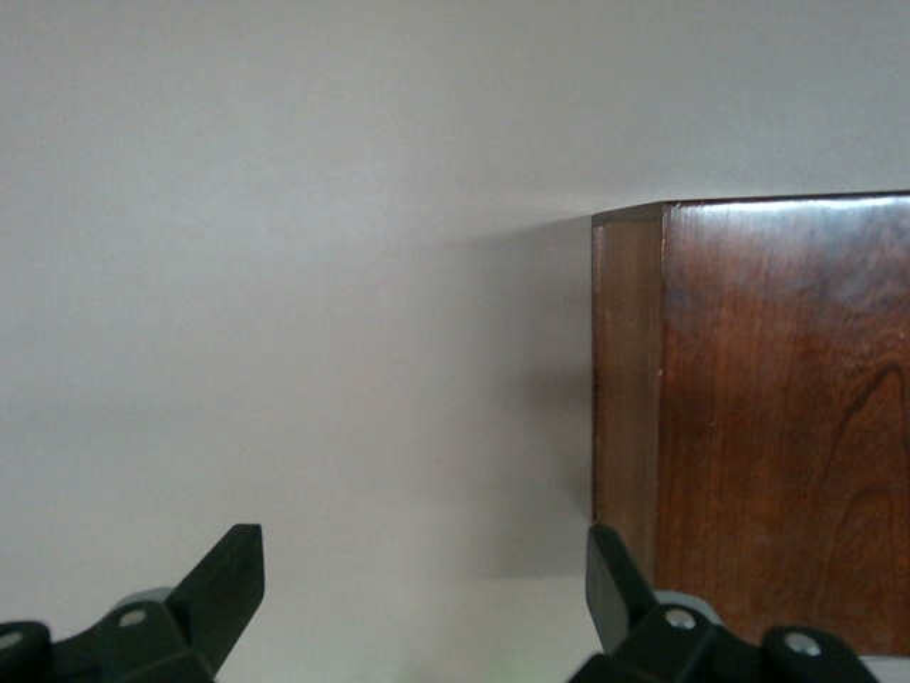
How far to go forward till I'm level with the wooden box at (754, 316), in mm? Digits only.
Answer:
210
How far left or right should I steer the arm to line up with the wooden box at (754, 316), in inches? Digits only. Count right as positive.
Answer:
8.2
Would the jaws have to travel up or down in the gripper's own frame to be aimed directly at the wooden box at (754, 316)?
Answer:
up
